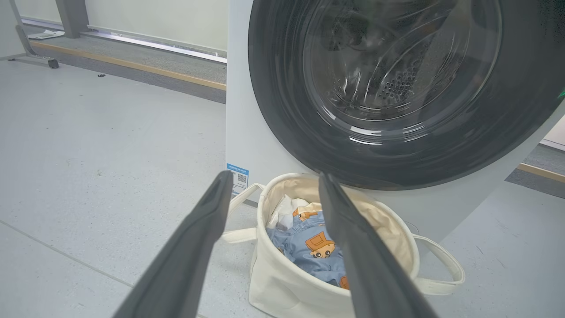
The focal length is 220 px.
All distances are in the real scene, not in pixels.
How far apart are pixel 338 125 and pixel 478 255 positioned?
2.157 ft

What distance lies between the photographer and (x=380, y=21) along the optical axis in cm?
36.4

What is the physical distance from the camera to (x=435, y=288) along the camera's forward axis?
362mm

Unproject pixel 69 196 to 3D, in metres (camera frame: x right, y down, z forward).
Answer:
(-0.611, 0.128, 0.606)

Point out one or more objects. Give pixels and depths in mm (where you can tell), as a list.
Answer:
- small blue label [238,176]
- basket [283,283]: 355 mm
- raised strip [133,66]: 1273 mm
- clothes [308,247]: 391 mm
- washing machine door [283,111]: 437 mm
- white washing machine [243,133]: 534 mm

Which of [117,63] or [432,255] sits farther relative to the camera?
[117,63]

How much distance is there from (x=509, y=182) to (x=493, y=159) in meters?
1.020

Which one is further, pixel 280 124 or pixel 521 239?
pixel 521 239

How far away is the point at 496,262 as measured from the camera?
0.642 meters

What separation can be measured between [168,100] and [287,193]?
0.974 meters

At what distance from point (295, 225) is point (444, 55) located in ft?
1.383

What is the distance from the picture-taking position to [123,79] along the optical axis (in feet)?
4.303

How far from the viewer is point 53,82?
3.810 feet

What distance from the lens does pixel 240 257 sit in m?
0.544

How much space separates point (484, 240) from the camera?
70.5 centimetres

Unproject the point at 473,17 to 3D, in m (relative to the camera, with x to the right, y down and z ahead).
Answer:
(0.290, -0.203, 0.311)

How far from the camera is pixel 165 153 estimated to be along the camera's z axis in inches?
32.62

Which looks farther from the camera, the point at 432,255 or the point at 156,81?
the point at 156,81
